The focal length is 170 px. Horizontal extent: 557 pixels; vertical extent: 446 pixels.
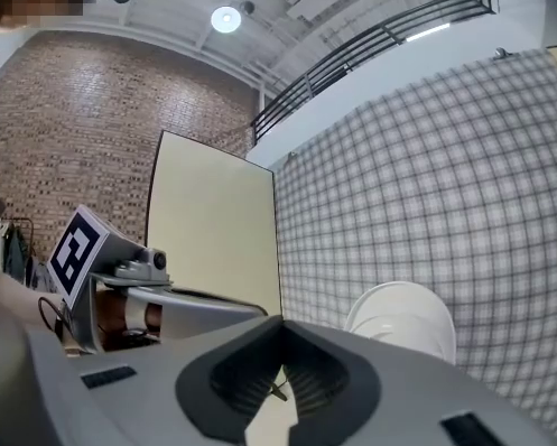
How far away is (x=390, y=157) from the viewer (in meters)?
0.619

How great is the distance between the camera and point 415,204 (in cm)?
53.4

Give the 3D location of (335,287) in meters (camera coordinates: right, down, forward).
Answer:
(0.292, 0.326, 0.800)

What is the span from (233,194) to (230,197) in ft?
0.122

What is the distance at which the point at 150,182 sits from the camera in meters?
0.742

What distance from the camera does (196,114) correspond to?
100.47 inches

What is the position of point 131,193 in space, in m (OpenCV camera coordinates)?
(-1.841, -0.406, 1.752)

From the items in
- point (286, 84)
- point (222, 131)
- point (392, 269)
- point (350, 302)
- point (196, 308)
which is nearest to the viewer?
point (196, 308)

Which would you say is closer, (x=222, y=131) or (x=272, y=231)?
(x=272, y=231)

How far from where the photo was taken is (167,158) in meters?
0.811

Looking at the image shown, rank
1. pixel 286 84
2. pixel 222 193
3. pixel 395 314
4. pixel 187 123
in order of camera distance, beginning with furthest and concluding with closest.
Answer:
pixel 286 84 > pixel 187 123 > pixel 222 193 > pixel 395 314

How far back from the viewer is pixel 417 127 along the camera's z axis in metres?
0.529

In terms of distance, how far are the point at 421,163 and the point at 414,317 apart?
1.804 ft

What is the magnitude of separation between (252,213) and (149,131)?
225.5cm

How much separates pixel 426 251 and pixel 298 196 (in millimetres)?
786

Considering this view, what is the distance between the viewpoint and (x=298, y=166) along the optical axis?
3.704 feet

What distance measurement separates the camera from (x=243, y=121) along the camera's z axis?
10.828 ft

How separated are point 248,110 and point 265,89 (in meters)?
1.024

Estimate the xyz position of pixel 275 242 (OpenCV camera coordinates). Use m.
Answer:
(-0.026, 0.148, 1.270)

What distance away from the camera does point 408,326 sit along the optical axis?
32.9 cm

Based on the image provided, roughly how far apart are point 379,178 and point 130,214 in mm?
2489

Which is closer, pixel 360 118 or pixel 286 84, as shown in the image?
pixel 360 118

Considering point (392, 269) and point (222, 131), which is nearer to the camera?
point (392, 269)
